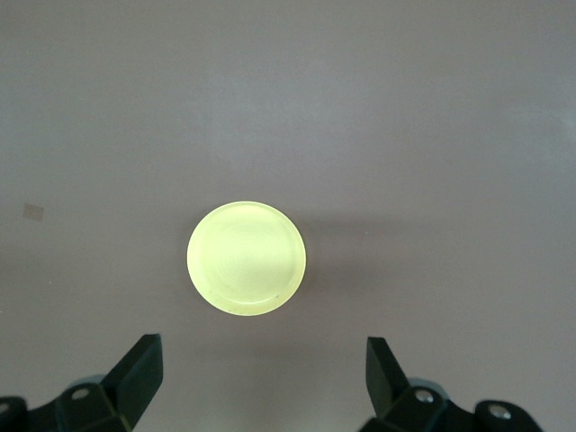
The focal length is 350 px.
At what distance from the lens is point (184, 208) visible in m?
0.548

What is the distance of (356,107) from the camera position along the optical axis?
1.734 feet

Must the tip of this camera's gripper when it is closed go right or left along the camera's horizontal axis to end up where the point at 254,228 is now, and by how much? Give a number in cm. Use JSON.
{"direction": "left", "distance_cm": 4.6}

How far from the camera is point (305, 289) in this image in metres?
0.573

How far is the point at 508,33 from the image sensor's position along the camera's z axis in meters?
0.516

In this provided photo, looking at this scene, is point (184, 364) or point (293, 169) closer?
point (293, 169)

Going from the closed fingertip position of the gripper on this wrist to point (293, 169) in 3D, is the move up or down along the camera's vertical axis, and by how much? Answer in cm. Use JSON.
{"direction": "up", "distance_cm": 13.4}

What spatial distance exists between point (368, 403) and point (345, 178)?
39.5cm

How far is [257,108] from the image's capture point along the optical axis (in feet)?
1.726

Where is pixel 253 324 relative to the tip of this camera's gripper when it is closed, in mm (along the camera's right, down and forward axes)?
(-51, 119, 417)

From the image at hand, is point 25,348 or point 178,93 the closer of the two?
point 178,93

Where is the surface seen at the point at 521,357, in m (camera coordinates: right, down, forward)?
(0.400, 0.243, 0.597)

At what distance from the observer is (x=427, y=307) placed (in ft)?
1.904

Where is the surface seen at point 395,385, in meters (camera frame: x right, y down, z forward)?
(0.035, 0.055, 0.113)

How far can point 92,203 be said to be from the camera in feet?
1.784

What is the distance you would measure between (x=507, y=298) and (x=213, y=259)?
49.3cm

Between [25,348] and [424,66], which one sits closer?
[424,66]

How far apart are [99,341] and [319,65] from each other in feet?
1.872

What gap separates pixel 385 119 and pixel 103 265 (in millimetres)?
503

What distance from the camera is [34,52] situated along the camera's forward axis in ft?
1.667

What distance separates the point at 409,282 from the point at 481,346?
0.176m

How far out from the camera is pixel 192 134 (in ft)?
1.740

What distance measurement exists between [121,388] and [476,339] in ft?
2.051

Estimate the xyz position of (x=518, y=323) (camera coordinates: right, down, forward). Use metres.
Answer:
(0.389, 0.181, 0.587)

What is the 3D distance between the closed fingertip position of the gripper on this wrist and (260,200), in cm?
39.6
